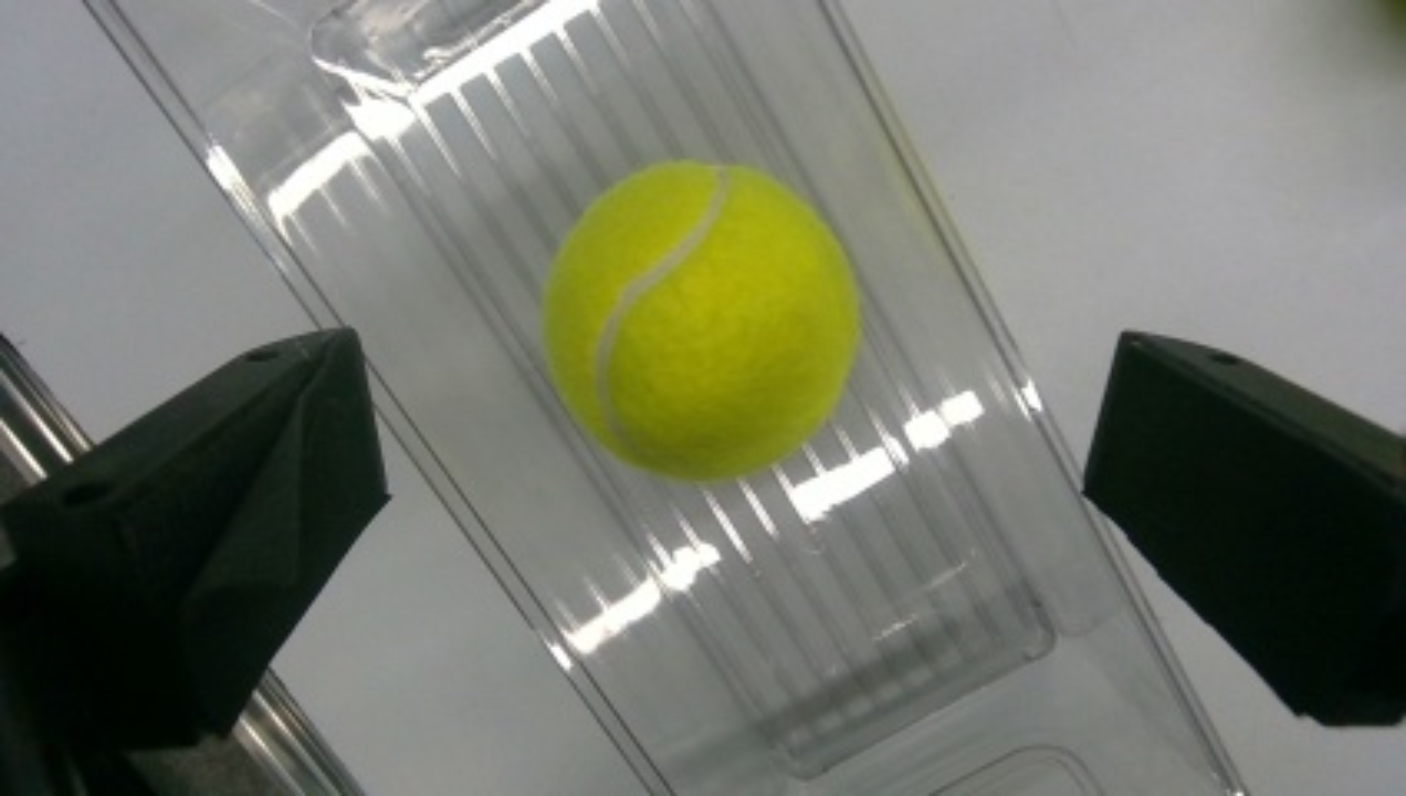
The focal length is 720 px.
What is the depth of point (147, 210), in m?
0.187
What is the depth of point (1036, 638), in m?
0.214
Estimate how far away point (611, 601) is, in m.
0.209
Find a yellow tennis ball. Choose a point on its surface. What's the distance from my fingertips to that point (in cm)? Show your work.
Where the fingertips would meet: pixel (735, 367), depth ≈ 10.8 cm
Yellow tennis ball: pixel (701, 303), depth ≈ 12.6 cm
Forward = object depth - fingertip depth = 12.6 - 10.8 = 1.8 cm
Right of the fingertips ≈ -0.5 cm
Down from the fingertips ≈ -1.2 cm
Straight-line distance = sqrt(forward^2 + right^2 + down^2) = sqrt(1.8^2 + (-0.5)^2 + (-1.2)^2) = 2.2 cm
